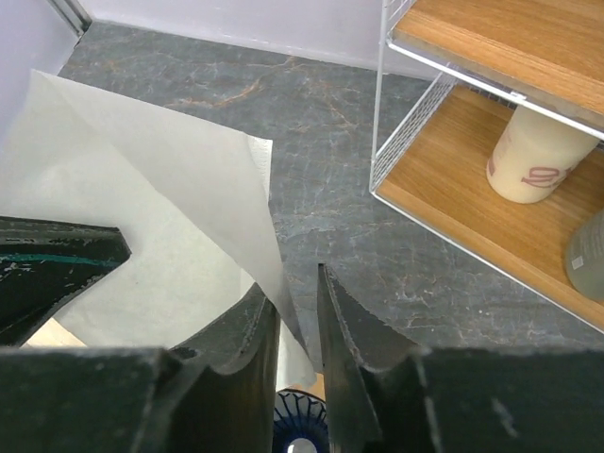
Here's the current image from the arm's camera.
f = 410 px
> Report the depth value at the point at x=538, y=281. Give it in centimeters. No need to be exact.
43 centimeters.
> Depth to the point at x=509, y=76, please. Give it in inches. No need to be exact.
10 inches.
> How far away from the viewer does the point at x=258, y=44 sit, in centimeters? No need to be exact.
62 centimeters.
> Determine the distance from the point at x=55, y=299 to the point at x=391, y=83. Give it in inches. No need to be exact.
21 inches.
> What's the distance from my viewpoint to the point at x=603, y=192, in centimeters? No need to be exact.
45 centimeters.
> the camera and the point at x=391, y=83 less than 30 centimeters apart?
No.
